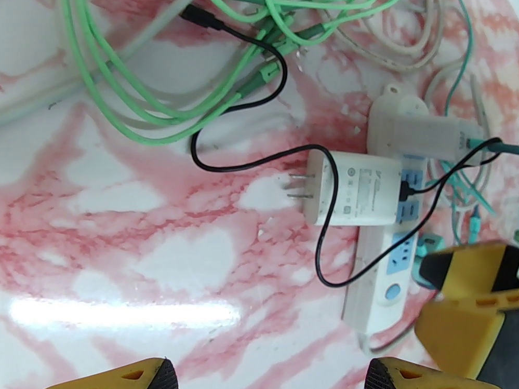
Question: To push the long white power strip seen at (x=387, y=274) off the nearer of the photo's left and right edges, which side of it do I poke, left or right?
Answer: left

Question: If a conveyor moved the white square charger plug seen at (x=357, y=190) sideways until it reached the gripper, would it carry the white square charger plug seen at (x=357, y=190) left or right in the camera image?
Answer: left

Question: Which half, top or bottom, does the long white power strip seen at (x=387, y=274) occupy after the frame is given a three-quarter turn clockwise?
Answer: top

